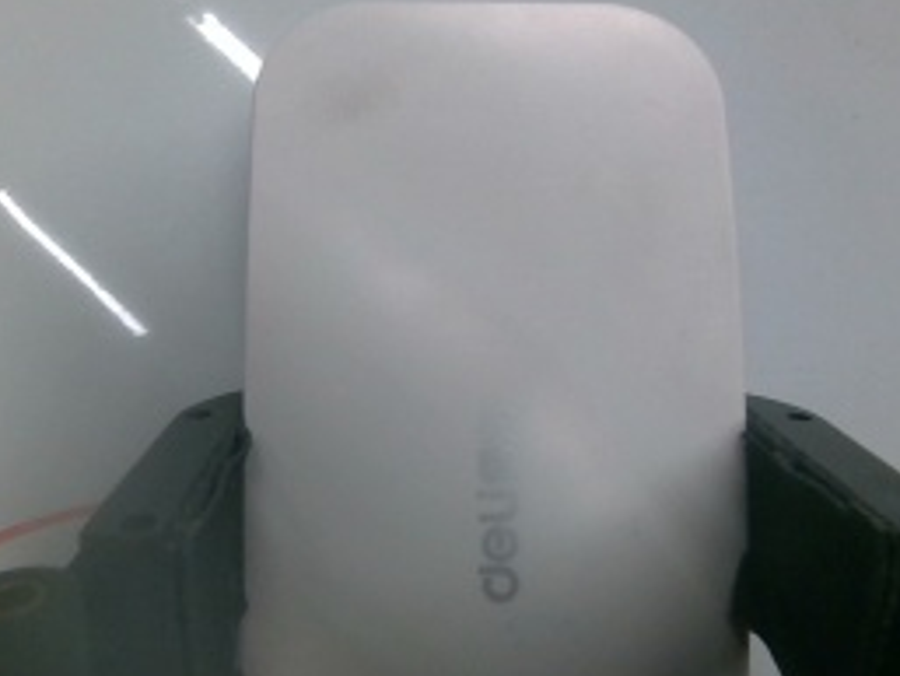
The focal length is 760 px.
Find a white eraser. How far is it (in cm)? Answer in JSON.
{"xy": [495, 383], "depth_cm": 8.9}
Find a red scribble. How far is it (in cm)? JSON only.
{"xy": [29, 527], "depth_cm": 12.1}
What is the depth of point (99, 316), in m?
0.12
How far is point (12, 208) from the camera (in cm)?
12.3
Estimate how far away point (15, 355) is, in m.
0.12
